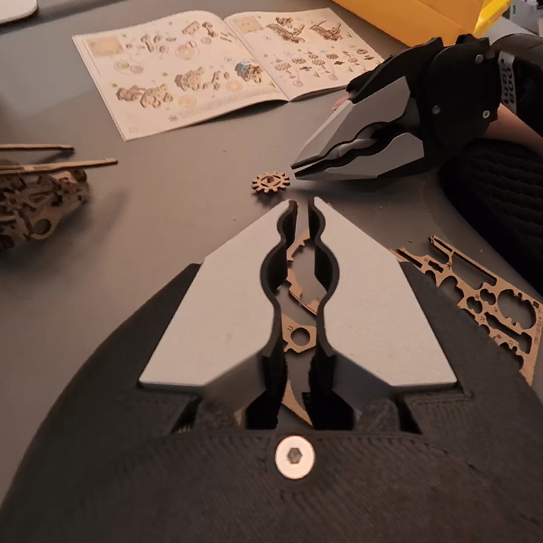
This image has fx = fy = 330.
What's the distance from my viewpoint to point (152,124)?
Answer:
Point (152,124) sits about 26.4 centimeters away.
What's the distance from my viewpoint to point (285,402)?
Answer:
Point (285,402) sits about 19.3 centimeters away.
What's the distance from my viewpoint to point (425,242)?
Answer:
Point (425,242) sits about 25.0 centimeters away.
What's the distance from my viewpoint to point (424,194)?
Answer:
Point (424,194) sits about 27.1 centimeters away.
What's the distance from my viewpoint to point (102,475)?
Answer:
Point (102,475) sits about 5.6 centimeters away.
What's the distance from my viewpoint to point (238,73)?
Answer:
Point (238,73) sits about 29.2 centimeters away.
